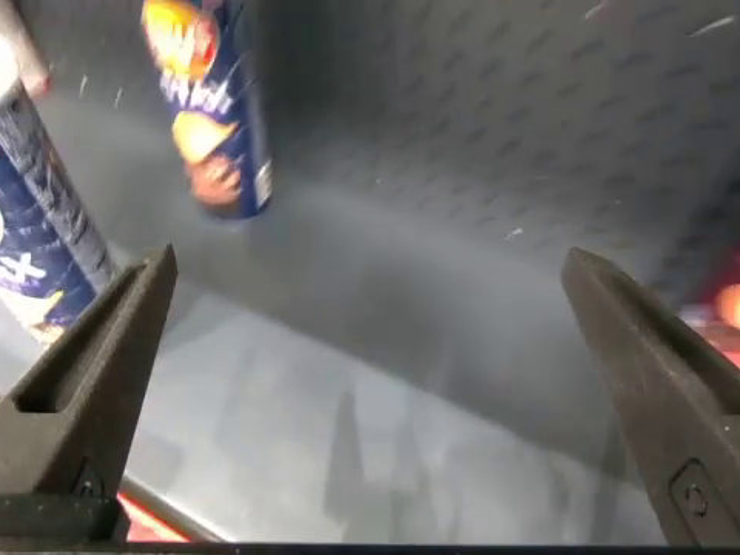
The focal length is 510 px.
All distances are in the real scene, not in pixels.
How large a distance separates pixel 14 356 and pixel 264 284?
19.3 centimetres

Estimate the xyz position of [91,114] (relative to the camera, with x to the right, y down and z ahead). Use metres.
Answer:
(-0.308, -0.180, 0.534)

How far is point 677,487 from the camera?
0.087 meters

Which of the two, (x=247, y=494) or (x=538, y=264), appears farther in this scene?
(x=538, y=264)

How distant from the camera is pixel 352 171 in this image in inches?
17.19

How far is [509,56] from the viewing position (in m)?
0.310

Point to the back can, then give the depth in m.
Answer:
[208,107], 0.335 m

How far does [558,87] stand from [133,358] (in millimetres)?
301

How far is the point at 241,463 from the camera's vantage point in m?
0.316

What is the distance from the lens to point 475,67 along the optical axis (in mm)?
325

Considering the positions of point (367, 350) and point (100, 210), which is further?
point (100, 210)

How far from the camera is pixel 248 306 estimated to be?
393 mm

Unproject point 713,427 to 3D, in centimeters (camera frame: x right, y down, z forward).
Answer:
(5.1, 2.2, 7.8)

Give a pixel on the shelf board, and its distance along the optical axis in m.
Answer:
(464, 355), 0.375 m

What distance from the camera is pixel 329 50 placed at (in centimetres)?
35.9

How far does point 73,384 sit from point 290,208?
0.389 metres

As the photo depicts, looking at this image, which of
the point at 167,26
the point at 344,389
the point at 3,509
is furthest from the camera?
the point at 344,389

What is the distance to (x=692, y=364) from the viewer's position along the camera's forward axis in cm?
9.1

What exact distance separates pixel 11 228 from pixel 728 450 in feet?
0.895
